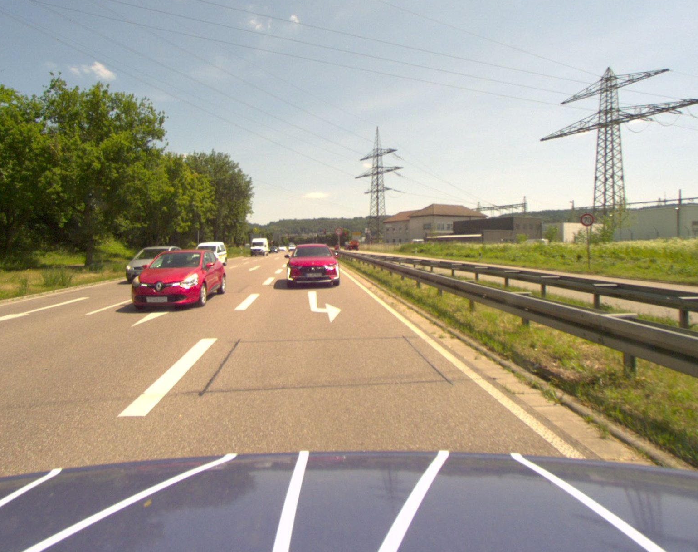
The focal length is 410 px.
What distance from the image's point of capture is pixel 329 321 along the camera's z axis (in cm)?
881

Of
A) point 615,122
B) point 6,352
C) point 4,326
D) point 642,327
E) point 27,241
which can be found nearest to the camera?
point 6,352

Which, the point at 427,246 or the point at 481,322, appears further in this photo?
the point at 427,246

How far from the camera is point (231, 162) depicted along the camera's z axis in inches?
2012

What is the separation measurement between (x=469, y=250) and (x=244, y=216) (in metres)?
39.3

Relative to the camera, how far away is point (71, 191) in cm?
1809

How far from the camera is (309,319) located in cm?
904

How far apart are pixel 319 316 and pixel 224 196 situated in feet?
170

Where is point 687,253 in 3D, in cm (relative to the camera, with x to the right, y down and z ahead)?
(1800, -131, 2458)

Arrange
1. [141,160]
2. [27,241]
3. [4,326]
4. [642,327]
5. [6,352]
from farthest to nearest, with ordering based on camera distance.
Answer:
[27,241], [141,160], [4,326], [642,327], [6,352]

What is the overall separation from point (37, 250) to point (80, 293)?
22.9m

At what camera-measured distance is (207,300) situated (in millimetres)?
11979

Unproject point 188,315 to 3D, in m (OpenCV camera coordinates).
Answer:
(-3.90, 0.93, 9.58)

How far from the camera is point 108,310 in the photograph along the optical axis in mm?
10425

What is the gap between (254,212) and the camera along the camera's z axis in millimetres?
71637

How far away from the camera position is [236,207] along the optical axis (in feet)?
204

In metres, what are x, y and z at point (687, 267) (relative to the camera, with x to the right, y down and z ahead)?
(14.78, -0.47, 20.26)

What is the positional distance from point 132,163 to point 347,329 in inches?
744

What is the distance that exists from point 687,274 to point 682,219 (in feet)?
59.8

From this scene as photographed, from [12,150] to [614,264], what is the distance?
33.5 m

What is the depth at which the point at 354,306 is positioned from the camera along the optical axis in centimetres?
1079

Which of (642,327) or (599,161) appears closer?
(642,327)

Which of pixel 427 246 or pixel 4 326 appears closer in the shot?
pixel 4 326
